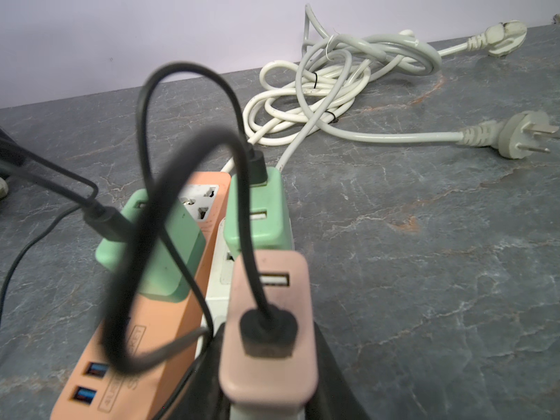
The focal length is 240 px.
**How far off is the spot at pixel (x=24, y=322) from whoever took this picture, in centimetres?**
about 16.3 centimetres

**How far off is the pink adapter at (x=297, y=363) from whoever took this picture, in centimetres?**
about 6.2 centimetres

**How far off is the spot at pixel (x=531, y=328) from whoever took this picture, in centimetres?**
about 13.2 centimetres

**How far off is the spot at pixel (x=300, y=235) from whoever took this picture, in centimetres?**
about 18.1 centimetres

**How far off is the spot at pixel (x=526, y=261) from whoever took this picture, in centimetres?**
about 15.2 centimetres

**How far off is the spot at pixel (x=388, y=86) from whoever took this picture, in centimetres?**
about 29.4 centimetres

